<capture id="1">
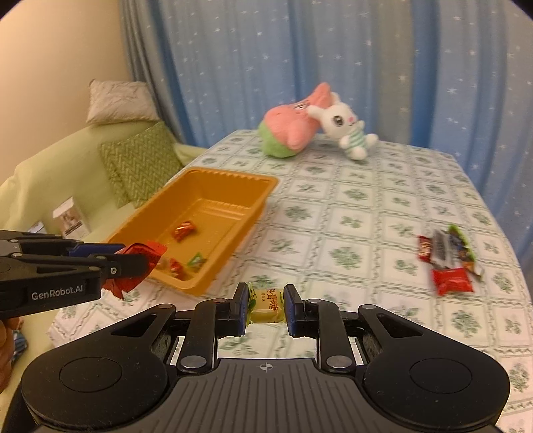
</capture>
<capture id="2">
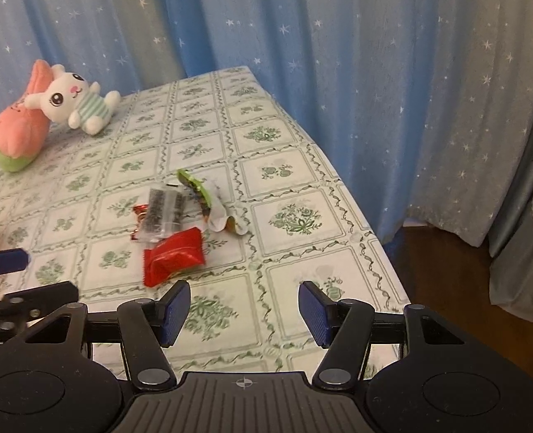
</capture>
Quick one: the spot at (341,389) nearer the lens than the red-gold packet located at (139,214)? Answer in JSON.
{"answer": true}

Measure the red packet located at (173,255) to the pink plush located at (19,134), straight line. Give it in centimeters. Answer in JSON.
{"answer_cm": 46.3}

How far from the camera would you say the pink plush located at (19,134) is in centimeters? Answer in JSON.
{"answer_cm": 43.9}

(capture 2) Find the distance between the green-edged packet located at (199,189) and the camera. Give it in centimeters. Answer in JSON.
{"answer_cm": 33.6}

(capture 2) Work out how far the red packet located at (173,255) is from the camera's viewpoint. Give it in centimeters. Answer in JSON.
{"answer_cm": 27.3}

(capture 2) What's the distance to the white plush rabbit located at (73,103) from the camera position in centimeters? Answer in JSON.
{"answer_cm": 49.9}

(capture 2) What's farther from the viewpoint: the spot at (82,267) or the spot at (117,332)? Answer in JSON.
{"answer": "spot at (82,267)"}

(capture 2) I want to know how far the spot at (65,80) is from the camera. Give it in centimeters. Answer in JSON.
{"answer_cm": 48.7}

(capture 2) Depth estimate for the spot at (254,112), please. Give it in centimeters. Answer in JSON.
{"answer_cm": 50.1}

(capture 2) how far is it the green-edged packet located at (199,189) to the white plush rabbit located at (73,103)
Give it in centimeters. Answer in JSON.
{"answer_cm": 39.8}

